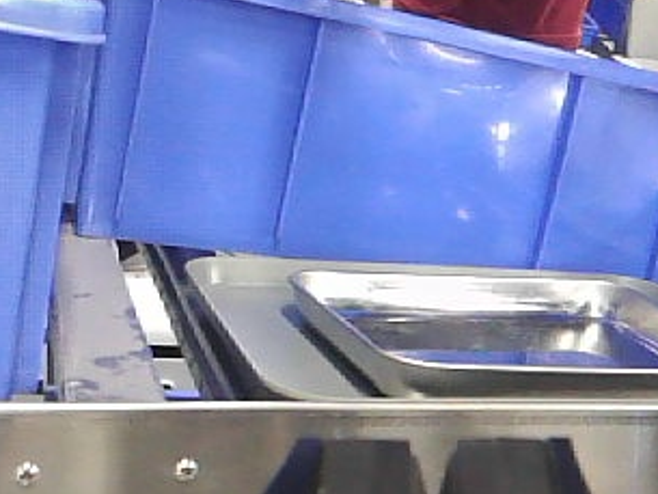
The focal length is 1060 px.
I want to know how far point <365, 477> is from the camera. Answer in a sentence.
The depth is 10.5cm.
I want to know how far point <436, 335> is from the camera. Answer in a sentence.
The depth is 62.5cm.
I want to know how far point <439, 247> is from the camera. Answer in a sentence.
The depth is 73.1cm.
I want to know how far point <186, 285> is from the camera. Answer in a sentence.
The depth is 61.9cm.
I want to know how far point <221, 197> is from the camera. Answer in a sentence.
The depth is 67.8cm.
